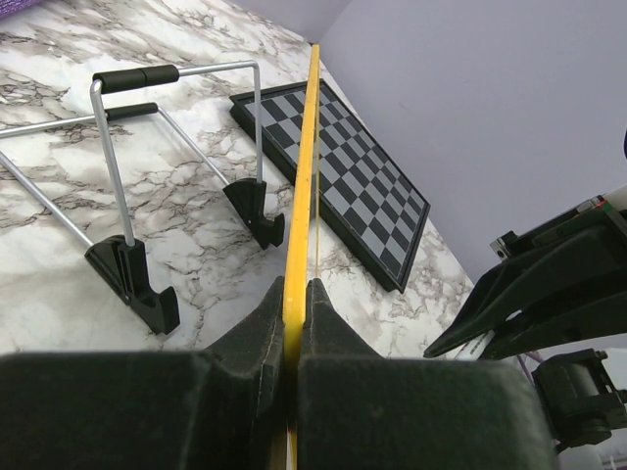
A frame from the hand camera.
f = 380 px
What's the camera depth reading for the spot at x=322, y=295? -> 12.8 cm.
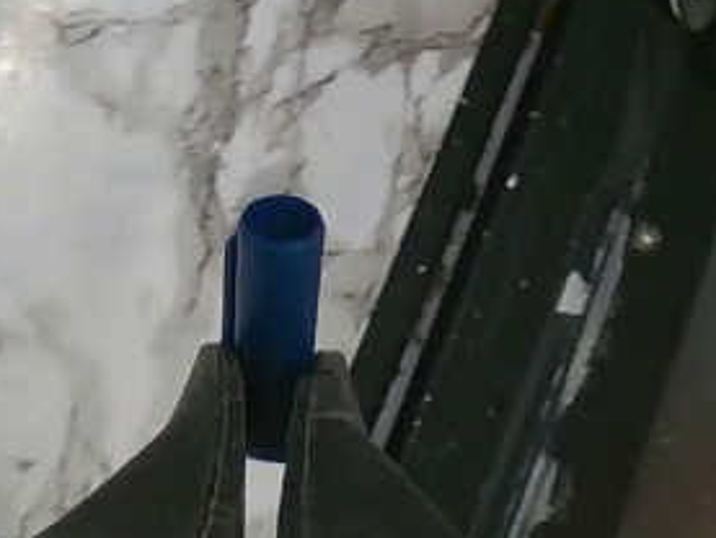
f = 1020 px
What's the camera depth reading for the spot at x=16, y=29? -> 23.9 cm.
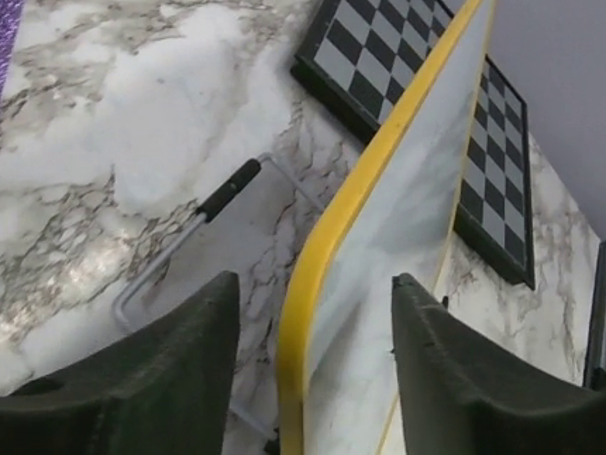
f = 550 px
What's the camera depth reading for the spot at x=299, y=441? -> 12.1 cm.
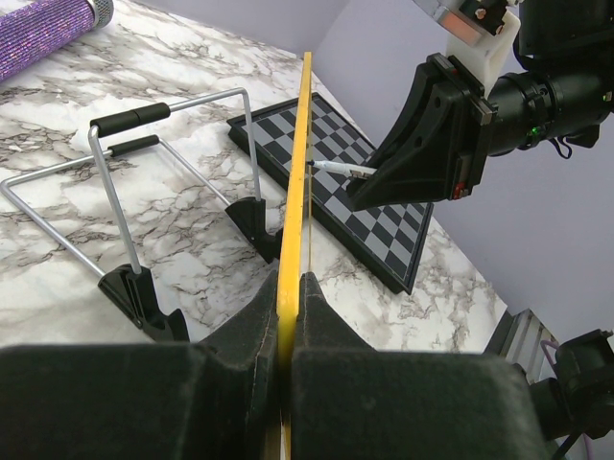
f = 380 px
What's the camera depth reading for the spot at x=45, y=190? -> 28.5 cm.
